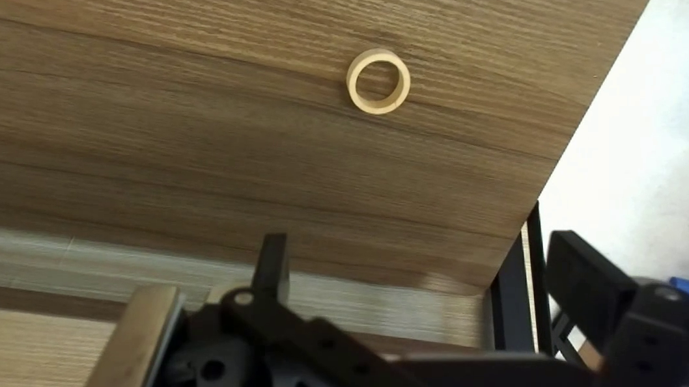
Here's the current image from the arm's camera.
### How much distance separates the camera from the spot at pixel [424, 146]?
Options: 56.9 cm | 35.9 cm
35.9 cm

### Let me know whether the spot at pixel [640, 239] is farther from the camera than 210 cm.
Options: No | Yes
No

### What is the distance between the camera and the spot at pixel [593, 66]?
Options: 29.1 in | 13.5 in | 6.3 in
13.5 in

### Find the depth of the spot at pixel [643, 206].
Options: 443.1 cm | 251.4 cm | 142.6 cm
142.6 cm

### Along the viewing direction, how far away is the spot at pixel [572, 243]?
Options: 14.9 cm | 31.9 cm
14.9 cm

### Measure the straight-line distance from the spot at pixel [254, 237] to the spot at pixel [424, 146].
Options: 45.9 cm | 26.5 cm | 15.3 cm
15.3 cm

